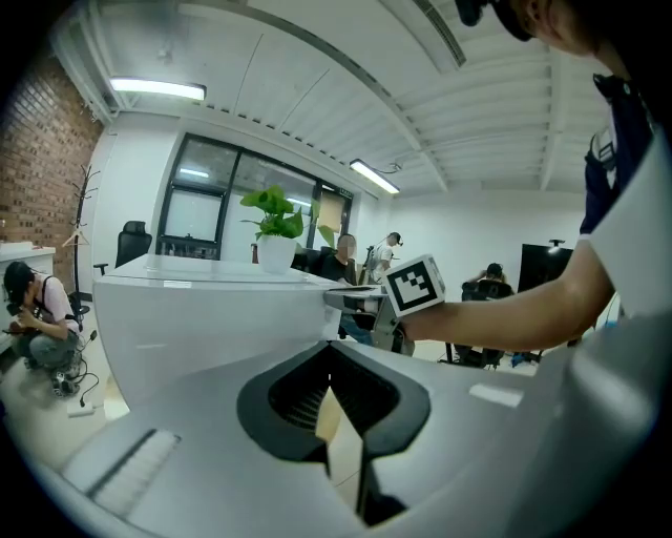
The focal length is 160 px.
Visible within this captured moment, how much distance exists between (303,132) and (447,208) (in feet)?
9.50

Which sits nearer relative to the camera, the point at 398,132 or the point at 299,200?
the point at 398,132

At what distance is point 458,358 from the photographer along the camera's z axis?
1217 mm

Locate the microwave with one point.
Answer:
(198,325)

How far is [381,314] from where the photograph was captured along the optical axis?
231 mm

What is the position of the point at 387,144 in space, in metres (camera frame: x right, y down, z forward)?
(0.838, -1.906, 2.017)

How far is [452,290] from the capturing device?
247.5 centimetres

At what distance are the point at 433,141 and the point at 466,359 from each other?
2734 millimetres

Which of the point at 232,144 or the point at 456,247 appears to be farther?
the point at 456,247

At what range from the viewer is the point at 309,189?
300.9 centimetres

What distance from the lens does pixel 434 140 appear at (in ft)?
5.43

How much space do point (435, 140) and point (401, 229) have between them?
75.06 inches

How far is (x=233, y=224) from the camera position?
7.475 ft

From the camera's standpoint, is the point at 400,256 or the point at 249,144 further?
the point at 400,256

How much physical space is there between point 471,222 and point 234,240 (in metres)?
4.10

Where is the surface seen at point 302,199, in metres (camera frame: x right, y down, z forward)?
(-0.606, -1.369, 2.977)

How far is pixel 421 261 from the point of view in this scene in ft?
0.63

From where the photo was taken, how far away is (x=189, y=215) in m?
1.83
